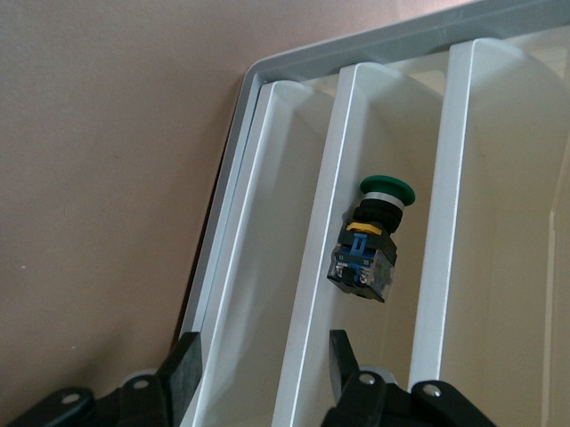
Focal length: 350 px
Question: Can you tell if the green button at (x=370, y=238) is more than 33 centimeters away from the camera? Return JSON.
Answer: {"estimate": false}

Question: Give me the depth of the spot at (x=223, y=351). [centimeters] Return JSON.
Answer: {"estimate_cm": 23.0}

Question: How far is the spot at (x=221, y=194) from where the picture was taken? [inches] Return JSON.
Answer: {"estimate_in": 9.3}

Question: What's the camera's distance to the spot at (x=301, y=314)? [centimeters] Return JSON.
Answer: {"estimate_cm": 19.8}

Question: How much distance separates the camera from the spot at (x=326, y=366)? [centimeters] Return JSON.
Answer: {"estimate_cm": 21.2}

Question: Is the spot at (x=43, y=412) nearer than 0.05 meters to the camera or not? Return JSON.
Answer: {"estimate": false}

